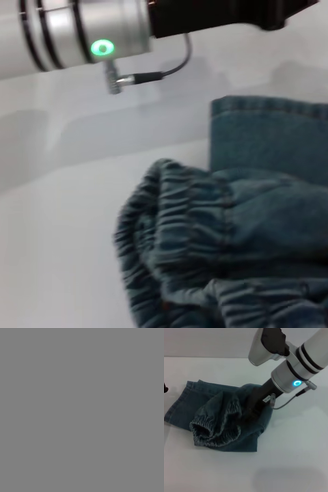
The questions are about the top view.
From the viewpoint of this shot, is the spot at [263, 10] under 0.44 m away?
yes
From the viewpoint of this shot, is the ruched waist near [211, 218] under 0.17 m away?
no
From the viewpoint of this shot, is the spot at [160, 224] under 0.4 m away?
yes
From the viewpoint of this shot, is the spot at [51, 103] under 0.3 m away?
no
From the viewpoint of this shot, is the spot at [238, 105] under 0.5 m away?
yes
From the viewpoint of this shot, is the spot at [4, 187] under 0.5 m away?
yes
